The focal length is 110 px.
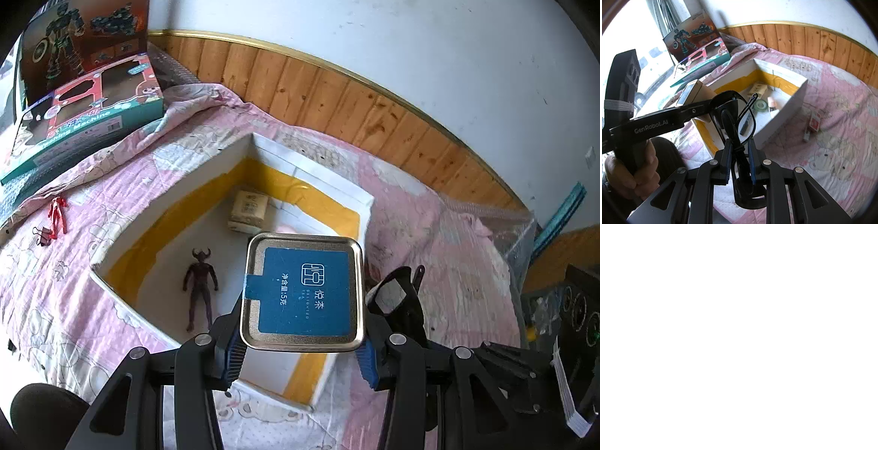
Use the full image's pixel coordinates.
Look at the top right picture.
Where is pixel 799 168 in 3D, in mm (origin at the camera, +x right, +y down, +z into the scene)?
(47, 42, 65)

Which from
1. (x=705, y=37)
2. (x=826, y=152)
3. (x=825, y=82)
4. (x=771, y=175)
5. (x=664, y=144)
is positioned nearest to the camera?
(x=771, y=175)

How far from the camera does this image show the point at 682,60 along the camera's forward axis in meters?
0.761

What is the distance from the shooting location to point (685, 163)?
0.321m

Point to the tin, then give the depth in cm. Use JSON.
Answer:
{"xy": [693, 93], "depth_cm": 13.0}

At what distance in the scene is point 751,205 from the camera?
7.9 centimetres

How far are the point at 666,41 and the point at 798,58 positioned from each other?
1.028m

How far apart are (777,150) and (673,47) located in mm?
1043

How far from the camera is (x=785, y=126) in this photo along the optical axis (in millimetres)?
307

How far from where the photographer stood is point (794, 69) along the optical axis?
45.9cm

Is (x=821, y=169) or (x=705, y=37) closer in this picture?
(x=821, y=169)

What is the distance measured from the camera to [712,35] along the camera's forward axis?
0.685 metres

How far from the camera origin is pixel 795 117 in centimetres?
31.5

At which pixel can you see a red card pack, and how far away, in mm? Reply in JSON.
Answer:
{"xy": [814, 123], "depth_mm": 257}

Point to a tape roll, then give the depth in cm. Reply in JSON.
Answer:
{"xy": [761, 105], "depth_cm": 37.0}

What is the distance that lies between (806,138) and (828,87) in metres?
0.287

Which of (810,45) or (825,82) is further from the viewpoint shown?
(810,45)

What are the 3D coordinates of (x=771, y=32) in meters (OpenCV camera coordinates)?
(0.212, -0.518, 0.505)

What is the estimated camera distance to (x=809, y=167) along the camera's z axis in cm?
21.3

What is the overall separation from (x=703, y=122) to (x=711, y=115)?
0.279 m
